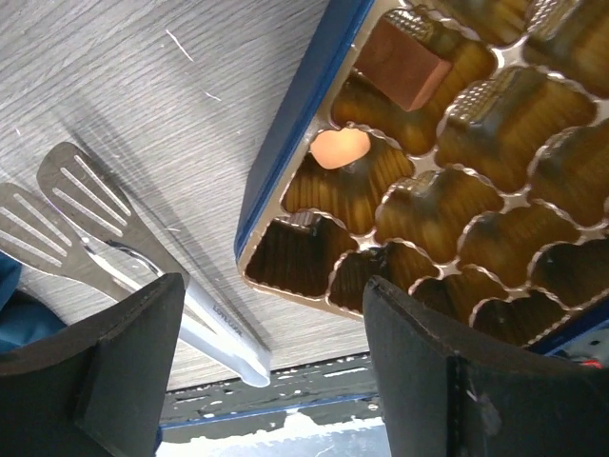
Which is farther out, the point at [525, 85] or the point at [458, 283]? point at [458, 283]
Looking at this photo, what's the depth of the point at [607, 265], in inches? 8.3
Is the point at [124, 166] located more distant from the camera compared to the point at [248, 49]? yes
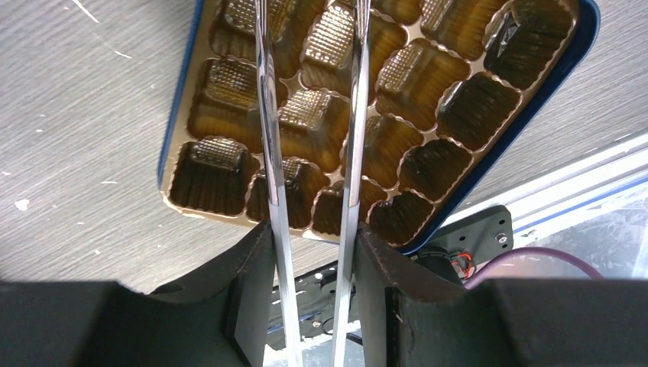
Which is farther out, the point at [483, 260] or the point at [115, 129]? point at [483, 260]
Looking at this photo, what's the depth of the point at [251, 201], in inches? 7.8
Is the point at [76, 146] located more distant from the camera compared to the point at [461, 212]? no
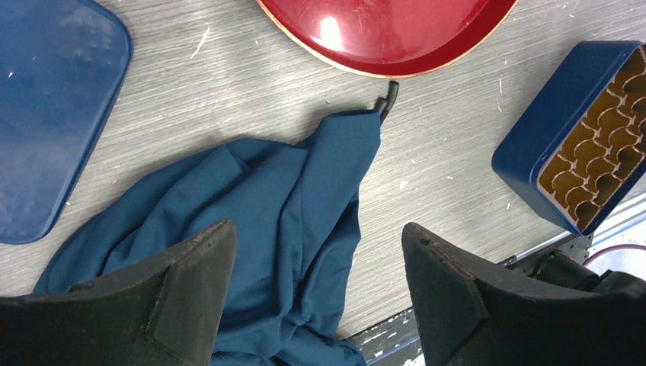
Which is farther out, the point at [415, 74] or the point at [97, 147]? point at [415, 74]
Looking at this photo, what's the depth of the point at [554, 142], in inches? 13.6
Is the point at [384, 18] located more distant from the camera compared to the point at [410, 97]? no
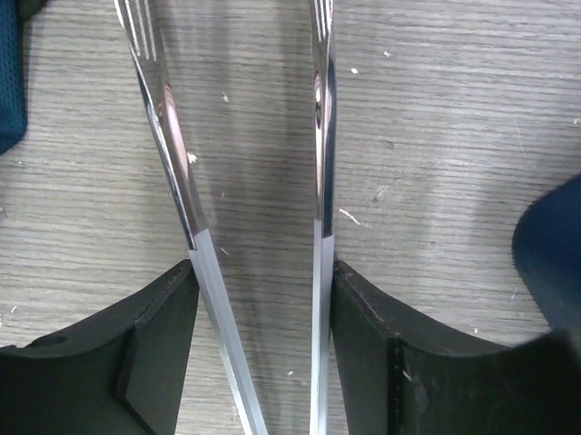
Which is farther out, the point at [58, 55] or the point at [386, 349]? point at [58, 55]
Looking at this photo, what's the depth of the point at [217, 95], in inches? 5.3
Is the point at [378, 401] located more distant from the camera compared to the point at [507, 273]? no
